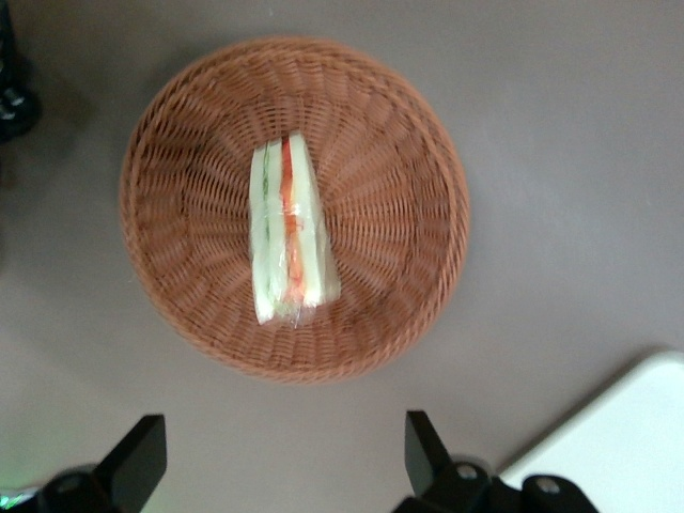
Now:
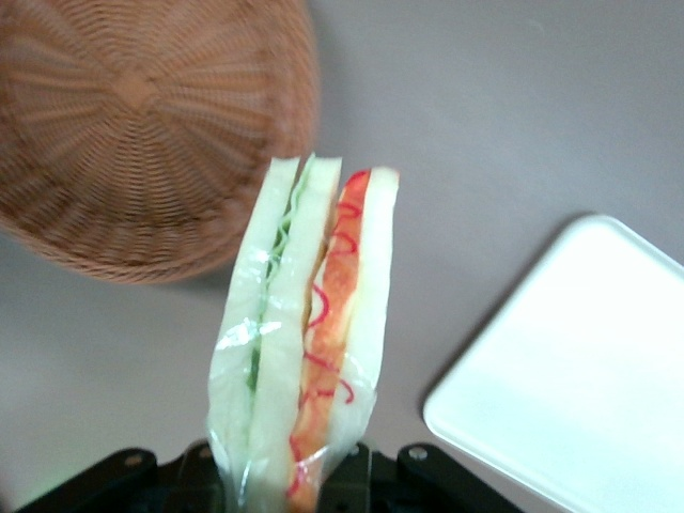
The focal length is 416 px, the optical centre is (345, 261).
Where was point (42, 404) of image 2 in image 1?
hidden
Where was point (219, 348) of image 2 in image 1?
moved
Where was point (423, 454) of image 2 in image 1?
on the gripper
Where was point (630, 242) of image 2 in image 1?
out of view
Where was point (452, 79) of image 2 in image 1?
[570, 234]
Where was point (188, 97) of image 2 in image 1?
[341, 227]
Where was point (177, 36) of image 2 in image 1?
[341, 178]
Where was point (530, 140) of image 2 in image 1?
[627, 288]
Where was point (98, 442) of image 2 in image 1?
[202, 484]
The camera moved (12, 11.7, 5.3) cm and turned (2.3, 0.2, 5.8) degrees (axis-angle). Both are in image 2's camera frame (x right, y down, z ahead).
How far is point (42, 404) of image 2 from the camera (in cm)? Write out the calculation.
Match in image 1: hidden, so can't triangulate
Depth by eye ≈ 43.9 cm
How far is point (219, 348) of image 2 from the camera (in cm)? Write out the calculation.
Match in image 1: it moved, so can't triangulate
Depth by eye ≈ 11.6 cm
